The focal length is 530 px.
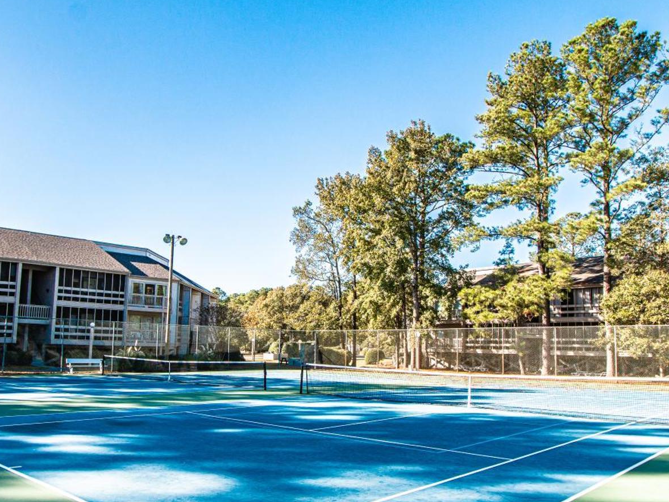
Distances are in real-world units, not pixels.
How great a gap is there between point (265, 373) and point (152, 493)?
40.6 ft

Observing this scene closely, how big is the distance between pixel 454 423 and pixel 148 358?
22987 millimetres

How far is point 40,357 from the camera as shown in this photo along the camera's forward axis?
110 ft

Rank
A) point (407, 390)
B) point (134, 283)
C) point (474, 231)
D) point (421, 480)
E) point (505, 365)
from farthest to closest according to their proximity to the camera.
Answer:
point (134, 283), point (474, 231), point (505, 365), point (407, 390), point (421, 480)

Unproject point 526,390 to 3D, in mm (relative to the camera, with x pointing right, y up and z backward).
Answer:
(7667, -5669, -21316)

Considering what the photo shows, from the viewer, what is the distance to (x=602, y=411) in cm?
1459

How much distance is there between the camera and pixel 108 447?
26.2 ft

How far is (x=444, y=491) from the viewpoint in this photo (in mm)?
5928

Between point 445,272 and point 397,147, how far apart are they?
9.48m

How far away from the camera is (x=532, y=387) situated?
2325 cm

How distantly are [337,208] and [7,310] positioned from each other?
82.0ft

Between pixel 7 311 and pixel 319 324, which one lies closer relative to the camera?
pixel 7 311

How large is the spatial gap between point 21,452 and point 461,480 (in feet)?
20.6

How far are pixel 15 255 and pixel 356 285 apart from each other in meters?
24.1

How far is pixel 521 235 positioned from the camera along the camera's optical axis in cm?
3199

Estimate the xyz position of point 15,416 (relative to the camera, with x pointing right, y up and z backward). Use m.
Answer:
(-6.99, -3.63, -11.03)

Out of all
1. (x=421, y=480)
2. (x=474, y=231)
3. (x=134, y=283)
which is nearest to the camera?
(x=421, y=480)

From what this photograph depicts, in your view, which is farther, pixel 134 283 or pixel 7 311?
pixel 134 283

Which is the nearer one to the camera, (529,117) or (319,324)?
(529,117)

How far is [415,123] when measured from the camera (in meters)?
38.9

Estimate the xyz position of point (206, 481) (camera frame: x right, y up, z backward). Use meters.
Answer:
(-1.53, -2.76, -6.04)

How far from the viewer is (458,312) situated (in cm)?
3672

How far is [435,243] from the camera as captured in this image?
37.3 m
